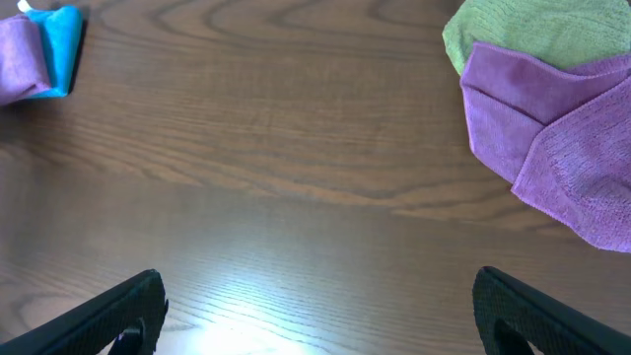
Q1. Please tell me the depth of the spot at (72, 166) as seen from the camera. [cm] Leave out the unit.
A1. 47.8

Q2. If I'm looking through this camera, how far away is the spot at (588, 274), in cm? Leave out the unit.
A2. 32.9

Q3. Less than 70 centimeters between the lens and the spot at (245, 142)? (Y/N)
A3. Y

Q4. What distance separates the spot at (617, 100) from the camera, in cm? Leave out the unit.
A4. 29.6

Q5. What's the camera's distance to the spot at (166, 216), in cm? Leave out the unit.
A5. 43.5

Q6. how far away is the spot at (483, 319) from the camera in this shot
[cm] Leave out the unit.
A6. 8.7

